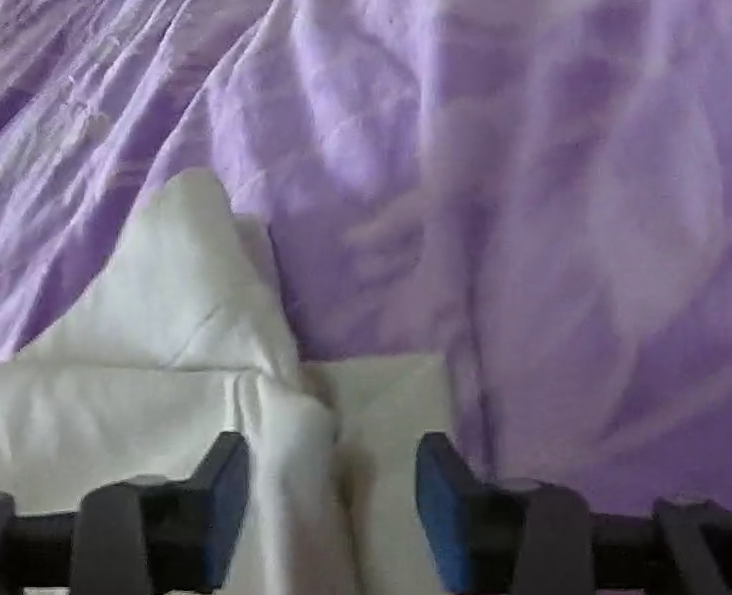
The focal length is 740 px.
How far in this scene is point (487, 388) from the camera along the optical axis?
18.8cm

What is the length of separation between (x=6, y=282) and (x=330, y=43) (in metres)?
0.216

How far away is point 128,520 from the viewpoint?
0.084 m

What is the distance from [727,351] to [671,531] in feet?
0.281

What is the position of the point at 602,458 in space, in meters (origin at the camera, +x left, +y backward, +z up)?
(-0.054, -0.162, -0.037)

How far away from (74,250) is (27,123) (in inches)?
8.10

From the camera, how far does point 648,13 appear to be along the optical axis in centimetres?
20.5

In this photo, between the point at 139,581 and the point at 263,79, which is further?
the point at 263,79

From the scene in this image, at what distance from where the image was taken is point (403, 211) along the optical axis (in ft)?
0.741

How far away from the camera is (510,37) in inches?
9.02

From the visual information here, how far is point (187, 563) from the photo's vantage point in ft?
0.303

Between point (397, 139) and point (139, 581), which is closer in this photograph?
point (139, 581)

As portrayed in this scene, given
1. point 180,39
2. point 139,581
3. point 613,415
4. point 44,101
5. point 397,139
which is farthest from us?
point 44,101

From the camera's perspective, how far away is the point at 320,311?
230 mm

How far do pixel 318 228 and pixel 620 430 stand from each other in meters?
0.124

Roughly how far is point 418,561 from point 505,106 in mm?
133

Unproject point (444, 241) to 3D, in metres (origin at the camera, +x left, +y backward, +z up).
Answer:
(-0.022, -0.210, 0.016)

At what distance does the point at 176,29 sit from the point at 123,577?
373 mm

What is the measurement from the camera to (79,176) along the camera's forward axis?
0.378m

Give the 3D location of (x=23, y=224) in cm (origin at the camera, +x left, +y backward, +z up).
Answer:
(19.2, -39.1, 4.0)

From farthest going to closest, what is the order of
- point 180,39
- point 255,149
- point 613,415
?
1. point 180,39
2. point 255,149
3. point 613,415

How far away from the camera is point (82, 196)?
364mm

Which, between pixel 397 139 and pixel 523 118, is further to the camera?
pixel 397 139
